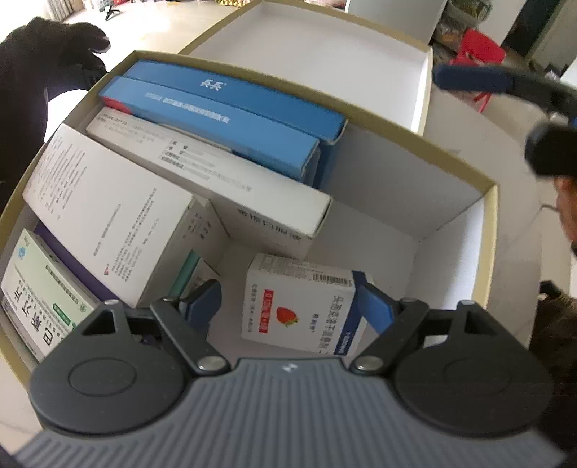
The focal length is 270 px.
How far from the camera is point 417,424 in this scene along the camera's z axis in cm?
3.7

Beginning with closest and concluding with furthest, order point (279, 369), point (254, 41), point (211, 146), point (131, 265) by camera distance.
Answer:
point (279, 369), point (131, 265), point (211, 146), point (254, 41)

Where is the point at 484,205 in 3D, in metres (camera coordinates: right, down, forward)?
(0.151, -0.013, 0.169)

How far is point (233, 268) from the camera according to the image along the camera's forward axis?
24.0 centimetres

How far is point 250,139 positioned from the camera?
0.168 meters

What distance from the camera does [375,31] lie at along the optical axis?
13.69 inches

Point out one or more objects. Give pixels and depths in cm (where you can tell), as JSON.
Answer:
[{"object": "strawberry box", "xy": [302, 305]}, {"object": "storage box", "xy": [487, 252], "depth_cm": 14.7}]

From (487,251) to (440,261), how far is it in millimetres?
60

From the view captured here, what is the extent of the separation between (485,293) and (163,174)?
235 mm

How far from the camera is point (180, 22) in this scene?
5.478 ft

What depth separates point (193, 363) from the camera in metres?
0.059

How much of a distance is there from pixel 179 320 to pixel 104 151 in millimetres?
148

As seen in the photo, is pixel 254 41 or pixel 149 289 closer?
pixel 149 289

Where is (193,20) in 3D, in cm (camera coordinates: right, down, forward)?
(-81.4, -170.3, 166.8)

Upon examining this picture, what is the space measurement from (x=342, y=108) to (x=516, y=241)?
0.318 m

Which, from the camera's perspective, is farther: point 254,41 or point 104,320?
point 254,41

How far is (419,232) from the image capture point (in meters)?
0.250

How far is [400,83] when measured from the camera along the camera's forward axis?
0.329 metres
